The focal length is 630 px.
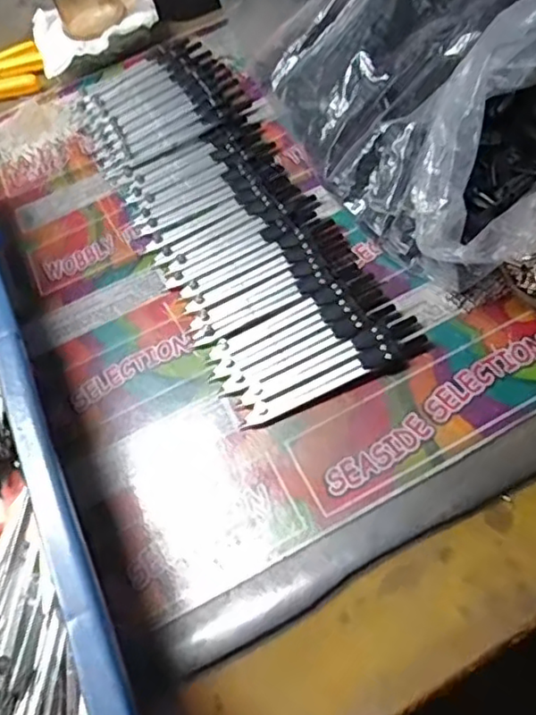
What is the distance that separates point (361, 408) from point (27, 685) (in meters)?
0.207

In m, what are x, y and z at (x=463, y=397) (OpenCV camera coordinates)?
(0.108, 0.021, 0.347)

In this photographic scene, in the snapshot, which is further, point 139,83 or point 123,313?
point 139,83

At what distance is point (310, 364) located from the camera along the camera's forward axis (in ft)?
1.214

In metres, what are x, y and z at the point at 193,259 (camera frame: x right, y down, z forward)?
(-0.051, -0.067, 0.426)

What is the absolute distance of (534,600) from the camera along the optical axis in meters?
0.293

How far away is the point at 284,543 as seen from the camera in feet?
1.059

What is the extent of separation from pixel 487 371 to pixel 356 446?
85 mm

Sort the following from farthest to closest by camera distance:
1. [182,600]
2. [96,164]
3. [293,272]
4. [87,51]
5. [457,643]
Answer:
[87,51]
[96,164]
[293,272]
[182,600]
[457,643]

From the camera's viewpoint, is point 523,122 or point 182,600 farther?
point 523,122

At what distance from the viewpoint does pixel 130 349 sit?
40.3 centimetres

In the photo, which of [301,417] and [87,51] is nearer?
[301,417]

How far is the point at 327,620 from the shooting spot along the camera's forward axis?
0.987ft

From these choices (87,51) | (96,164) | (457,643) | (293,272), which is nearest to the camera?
(457,643)

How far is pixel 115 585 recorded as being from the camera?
0.327 meters

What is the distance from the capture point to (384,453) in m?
0.339

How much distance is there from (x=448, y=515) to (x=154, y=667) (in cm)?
15.8

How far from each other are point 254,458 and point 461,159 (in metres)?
0.204

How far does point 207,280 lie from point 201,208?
0.069m

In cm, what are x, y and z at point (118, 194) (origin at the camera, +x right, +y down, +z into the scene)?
(-11.5, -12.6, 47.6)

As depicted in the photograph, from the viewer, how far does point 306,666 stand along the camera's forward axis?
0.966ft

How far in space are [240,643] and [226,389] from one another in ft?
0.438

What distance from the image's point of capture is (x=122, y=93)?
0.525 meters
